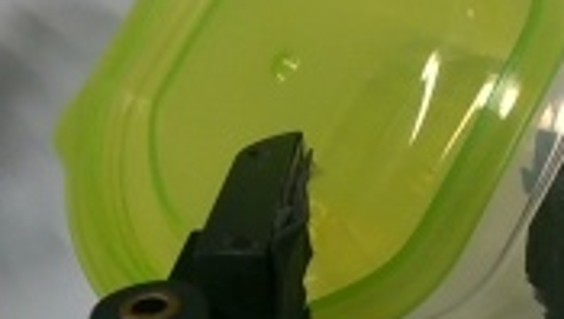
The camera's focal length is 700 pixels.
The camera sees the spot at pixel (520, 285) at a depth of 5.8 inches.
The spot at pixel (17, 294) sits 9.9 inches from the camera.
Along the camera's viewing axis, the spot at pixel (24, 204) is 10.7 inches out.
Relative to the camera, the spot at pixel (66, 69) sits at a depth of 11.6 inches.
